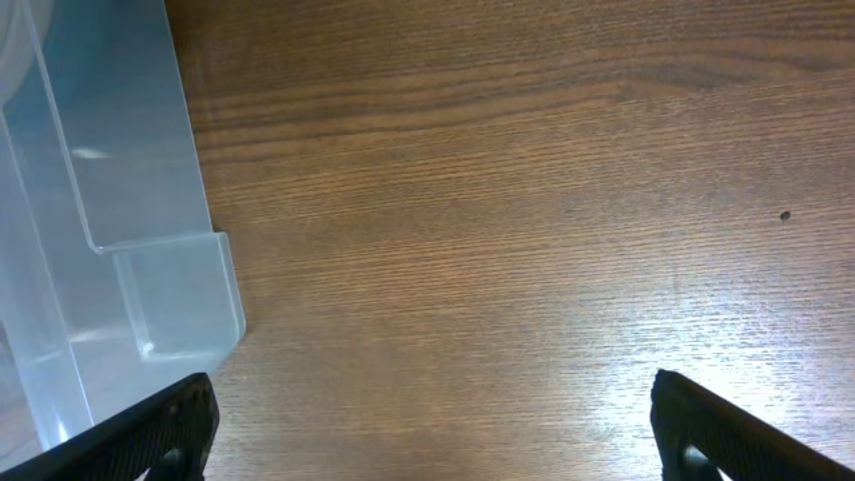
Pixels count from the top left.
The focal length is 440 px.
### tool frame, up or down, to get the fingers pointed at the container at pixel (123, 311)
down

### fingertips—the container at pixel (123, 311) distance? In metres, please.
about 0.258 meters

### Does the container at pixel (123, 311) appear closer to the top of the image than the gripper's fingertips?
yes

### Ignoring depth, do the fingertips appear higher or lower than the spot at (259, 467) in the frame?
higher

